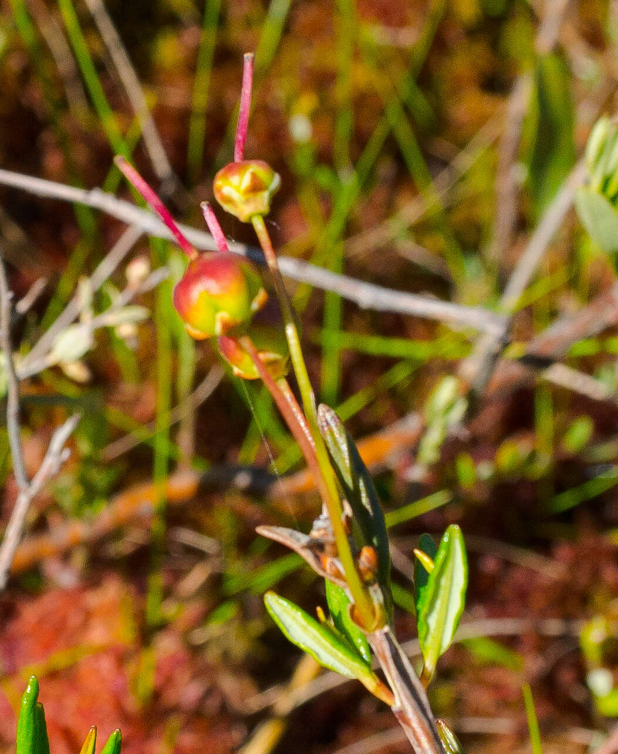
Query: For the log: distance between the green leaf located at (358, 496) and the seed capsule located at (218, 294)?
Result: ~2.3 centimetres
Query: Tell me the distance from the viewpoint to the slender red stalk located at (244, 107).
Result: ~6.8 centimetres
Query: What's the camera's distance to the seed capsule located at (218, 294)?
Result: ~6.3 centimetres
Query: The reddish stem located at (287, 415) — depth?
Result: ~6.6 centimetres
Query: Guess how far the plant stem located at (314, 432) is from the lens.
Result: ~6.8 centimetres
